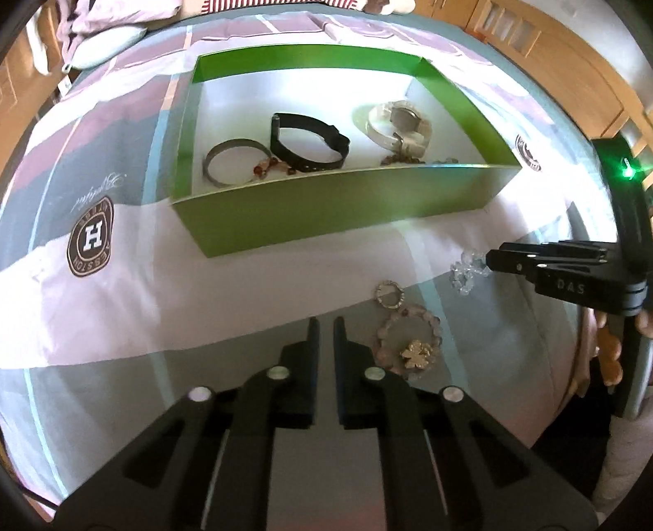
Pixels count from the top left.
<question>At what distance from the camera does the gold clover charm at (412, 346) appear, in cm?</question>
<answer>16.6 cm</answer>
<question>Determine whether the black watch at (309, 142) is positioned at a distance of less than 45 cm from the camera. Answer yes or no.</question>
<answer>yes</answer>
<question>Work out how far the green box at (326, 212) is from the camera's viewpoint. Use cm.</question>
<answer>16.3 cm</answer>
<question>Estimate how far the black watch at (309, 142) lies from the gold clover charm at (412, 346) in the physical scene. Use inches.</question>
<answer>8.0 in</answer>
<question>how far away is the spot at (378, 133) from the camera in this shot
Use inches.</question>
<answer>9.0 in</answer>
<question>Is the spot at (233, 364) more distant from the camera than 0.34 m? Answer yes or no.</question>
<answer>no</answer>
